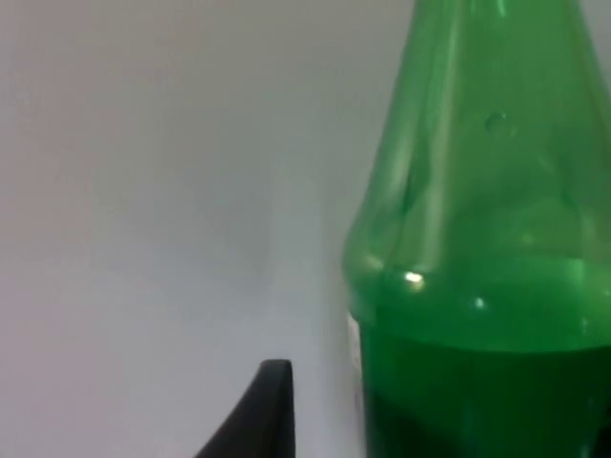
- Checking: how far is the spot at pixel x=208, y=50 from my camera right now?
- The photo places the spot at pixel x=208, y=50 at a depth of 141 mm.
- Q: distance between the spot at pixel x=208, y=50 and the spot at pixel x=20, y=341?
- The distance separating the spot at pixel x=208, y=50 and the spot at pixel x=20, y=341 is roughly 92 mm.
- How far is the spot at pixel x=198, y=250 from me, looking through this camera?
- From the lens, the spot at pixel x=198, y=250 is about 152 mm away.
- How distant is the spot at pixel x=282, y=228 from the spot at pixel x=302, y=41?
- The distance from the spot at pixel x=302, y=41 to the spot at pixel x=282, y=228 is 46 mm.
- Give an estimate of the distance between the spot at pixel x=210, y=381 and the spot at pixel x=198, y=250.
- A string stretched from the spot at pixel x=210, y=381 to the spot at pixel x=198, y=250 would measure 37 mm.
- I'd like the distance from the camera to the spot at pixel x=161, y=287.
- The spot at pixel x=161, y=287 sits 155 mm from the camera.
